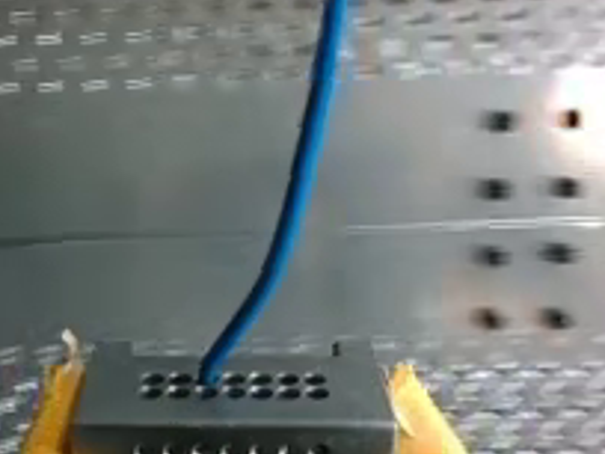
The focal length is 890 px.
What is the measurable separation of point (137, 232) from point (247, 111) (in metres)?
0.075

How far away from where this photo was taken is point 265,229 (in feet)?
1.346

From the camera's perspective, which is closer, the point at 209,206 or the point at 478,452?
the point at 209,206

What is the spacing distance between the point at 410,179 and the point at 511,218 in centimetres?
4.9

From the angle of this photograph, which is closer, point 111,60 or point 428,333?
point 111,60

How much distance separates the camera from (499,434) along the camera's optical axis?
0.432 metres

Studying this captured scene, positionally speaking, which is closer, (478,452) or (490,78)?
(490,78)

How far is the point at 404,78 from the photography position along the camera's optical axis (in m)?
0.403

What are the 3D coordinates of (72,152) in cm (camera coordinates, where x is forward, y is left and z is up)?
(40.0, 10.4, 3.4)

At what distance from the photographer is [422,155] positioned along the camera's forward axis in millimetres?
409

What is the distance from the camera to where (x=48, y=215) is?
40.3 cm

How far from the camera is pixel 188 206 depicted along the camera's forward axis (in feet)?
1.333

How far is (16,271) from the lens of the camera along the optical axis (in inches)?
16.00

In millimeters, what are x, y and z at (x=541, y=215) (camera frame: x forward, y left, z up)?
(416, -107, 5)

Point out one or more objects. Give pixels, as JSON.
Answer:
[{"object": "small grey metal connector", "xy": [229, 410]}]

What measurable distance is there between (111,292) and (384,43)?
167 mm

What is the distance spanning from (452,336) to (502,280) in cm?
3.5

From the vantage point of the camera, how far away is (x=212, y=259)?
1.348 ft
